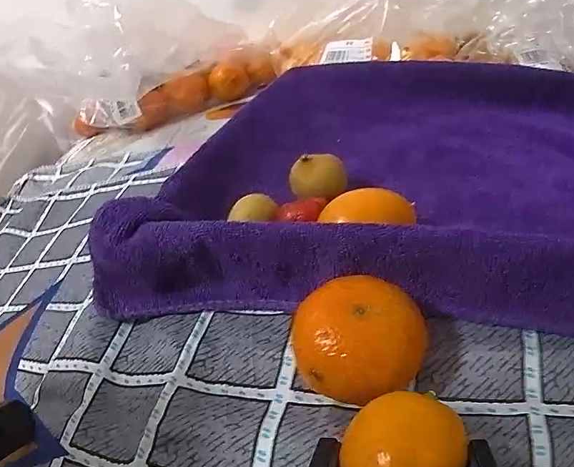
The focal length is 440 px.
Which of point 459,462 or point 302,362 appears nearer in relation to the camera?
point 459,462

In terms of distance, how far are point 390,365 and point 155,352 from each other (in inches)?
4.00

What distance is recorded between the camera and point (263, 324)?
169 millimetres

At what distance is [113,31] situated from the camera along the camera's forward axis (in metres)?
0.32

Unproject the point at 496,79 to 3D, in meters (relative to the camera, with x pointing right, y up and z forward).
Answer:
(0.135, 0.115, 0.271)

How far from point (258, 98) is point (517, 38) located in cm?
20.2

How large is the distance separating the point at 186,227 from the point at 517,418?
0.14 m

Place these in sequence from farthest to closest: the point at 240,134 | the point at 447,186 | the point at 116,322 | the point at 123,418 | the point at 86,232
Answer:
1. the point at 86,232
2. the point at 240,134
3. the point at 447,186
4. the point at 116,322
5. the point at 123,418

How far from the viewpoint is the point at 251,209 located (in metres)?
0.19

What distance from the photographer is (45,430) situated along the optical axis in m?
0.15

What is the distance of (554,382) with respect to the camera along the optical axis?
116mm

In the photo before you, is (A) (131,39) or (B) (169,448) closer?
(B) (169,448)

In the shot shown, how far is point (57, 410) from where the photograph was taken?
15.7 cm

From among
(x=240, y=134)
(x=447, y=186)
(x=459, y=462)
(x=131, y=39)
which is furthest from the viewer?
(x=131, y=39)

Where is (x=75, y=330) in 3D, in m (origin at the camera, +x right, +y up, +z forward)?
(-0.105, -0.039, 0.195)

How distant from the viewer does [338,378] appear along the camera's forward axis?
0.392ft

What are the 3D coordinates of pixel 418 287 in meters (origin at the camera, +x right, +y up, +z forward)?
(0.042, -0.017, 0.137)

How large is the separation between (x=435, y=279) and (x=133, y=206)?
0.13 m

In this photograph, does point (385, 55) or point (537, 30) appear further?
point (385, 55)

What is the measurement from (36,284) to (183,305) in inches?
5.30

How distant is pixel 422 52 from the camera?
1.091 feet

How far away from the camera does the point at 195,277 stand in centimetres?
17.6

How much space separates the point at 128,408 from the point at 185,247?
0.06 meters
